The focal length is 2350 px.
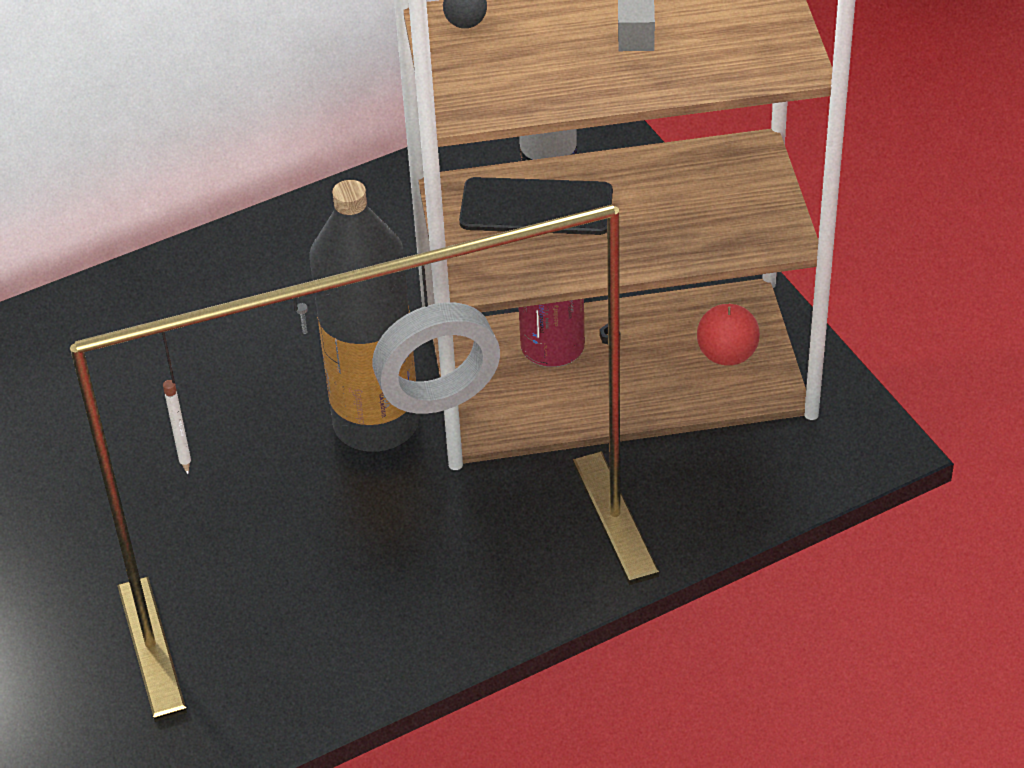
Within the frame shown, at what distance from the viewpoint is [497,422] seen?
7.697ft

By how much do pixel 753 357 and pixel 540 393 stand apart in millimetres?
222

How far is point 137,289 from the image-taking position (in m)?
2.508

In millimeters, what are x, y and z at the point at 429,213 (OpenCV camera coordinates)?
(-73, -150, 2067)

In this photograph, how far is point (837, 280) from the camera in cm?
342.9

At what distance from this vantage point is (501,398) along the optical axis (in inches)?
93.23

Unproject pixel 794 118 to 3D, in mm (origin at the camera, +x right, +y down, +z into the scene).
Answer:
(442, -416, 3676)

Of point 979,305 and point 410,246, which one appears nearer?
point 410,246

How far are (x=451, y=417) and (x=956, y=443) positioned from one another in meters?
1.158

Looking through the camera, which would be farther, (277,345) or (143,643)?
(277,345)

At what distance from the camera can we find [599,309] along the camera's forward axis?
8.033ft

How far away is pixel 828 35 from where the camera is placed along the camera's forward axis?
12.505 feet

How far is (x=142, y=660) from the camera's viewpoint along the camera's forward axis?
2.160m

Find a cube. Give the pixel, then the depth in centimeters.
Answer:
(636, 25), 206.0 centimeters

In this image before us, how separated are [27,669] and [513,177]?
656 millimetres

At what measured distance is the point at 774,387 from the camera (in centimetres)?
236.5

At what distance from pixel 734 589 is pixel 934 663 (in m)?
0.274

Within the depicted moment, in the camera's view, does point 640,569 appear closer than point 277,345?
Yes
